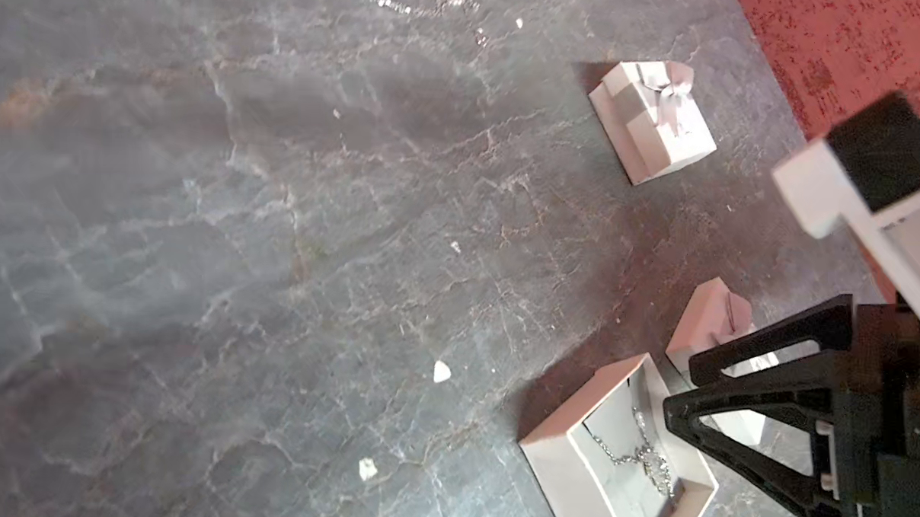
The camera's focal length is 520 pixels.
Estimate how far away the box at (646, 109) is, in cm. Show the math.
Physical span ~ 7.7 cm
Opposite edges: (624, 62), (676, 170)
Apparent span = sqrt((676 - 624)**2 + (170 - 62)**2) = 120 px
Distance = focal length * physical span / apparent span = 520 * 7.7 / 120 = 33.4 cm
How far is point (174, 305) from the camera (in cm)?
17.3
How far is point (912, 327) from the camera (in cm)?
20.2
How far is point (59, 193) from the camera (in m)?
0.165
